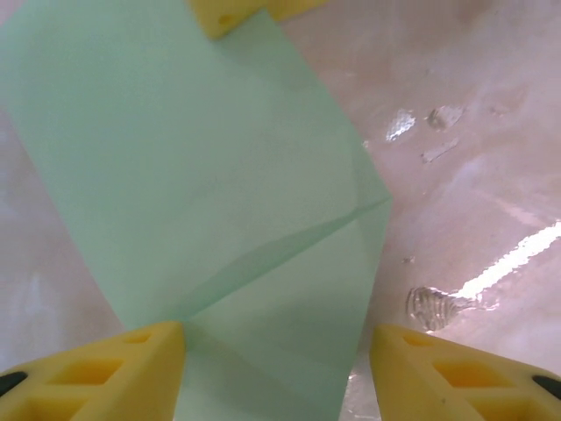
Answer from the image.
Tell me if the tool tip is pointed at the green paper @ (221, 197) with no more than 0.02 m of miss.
no

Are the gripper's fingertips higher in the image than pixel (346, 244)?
no

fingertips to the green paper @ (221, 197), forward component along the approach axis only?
3.1 cm

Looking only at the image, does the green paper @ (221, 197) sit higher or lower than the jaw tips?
higher

